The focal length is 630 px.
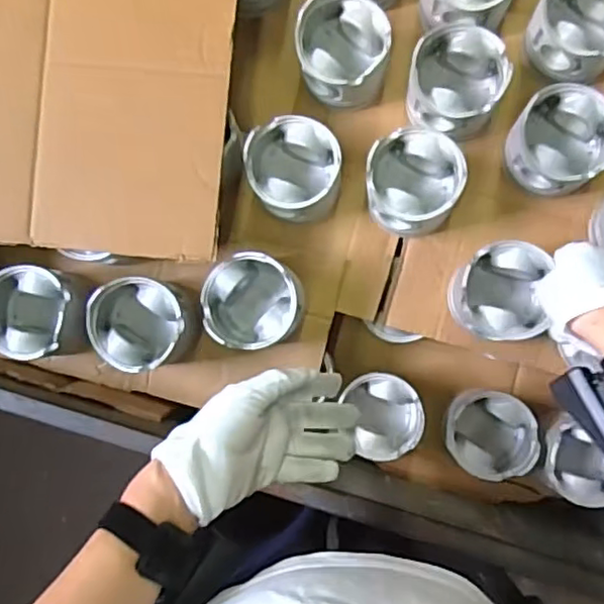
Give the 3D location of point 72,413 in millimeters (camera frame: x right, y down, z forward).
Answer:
(-227, 110, 624)

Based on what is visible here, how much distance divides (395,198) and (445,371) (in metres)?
0.242

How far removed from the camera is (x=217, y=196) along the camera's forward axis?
0.591 metres

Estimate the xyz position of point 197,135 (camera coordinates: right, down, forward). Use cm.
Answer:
(-9.8, -15.6, 59.4)

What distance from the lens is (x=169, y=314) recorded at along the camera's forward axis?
0.621 metres

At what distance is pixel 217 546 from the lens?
0.468 m

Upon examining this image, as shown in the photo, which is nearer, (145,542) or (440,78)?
(145,542)

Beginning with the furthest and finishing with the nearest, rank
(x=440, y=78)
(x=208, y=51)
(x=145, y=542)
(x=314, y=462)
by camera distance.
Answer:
1. (x=440, y=78)
2. (x=208, y=51)
3. (x=314, y=462)
4. (x=145, y=542)

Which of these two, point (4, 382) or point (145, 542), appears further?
point (4, 382)

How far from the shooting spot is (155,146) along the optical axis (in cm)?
60.4

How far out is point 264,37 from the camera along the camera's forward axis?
689mm

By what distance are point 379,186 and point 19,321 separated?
41.0 centimetres

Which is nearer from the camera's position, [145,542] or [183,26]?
[145,542]

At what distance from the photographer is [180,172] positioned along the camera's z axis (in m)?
0.603

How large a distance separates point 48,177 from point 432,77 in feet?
1.298

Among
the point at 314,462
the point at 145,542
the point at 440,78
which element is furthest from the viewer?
the point at 440,78

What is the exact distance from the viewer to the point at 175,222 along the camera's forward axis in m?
0.608

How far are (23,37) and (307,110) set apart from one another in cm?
29.9

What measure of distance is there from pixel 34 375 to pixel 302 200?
34.3cm

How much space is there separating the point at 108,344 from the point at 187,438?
8.43 inches

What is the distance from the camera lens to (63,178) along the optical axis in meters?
0.611

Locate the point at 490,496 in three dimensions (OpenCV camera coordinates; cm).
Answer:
(21.5, 22.2, 72.2)

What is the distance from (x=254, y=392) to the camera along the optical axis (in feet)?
1.548
